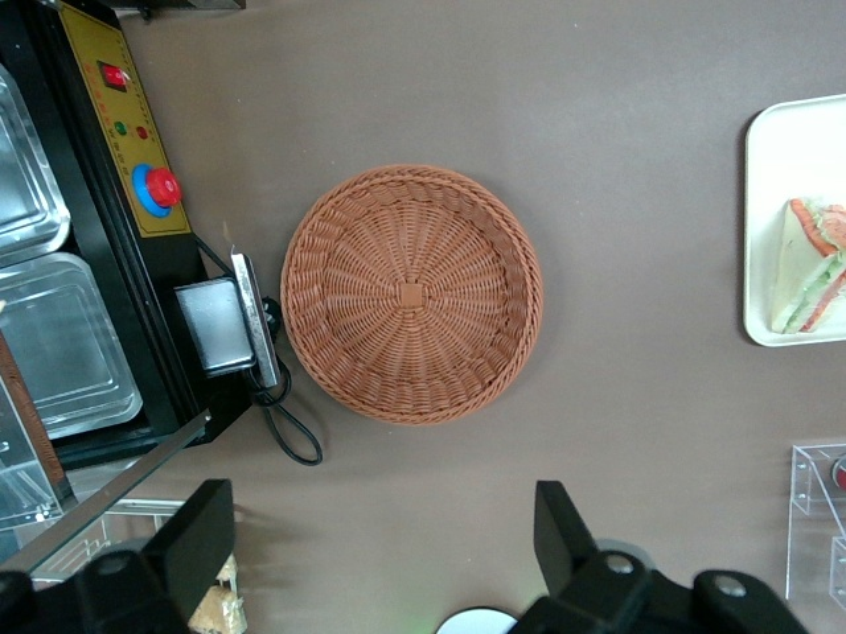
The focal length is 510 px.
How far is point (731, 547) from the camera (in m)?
0.657
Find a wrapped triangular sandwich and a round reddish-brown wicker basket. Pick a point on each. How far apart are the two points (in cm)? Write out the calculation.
Wrapped triangular sandwich: pixel (812, 266), depth ≈ 49.8 cm
Round reddish-brown wicker basket: pixel (410, 292), depth ≈ 59.9 cm
Offset in the image plane ≈ 39.6 cm
Depth offset = 59.9 − 49.8 = 10.1 cm
Total distance = √(offset in the image plane² + depth offset²) = √(39.6² + 10.1²) = 40.9 cm
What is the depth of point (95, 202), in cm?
48.6
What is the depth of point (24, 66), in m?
0.450
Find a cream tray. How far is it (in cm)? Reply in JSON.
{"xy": [773, 172], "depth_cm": 55.0}
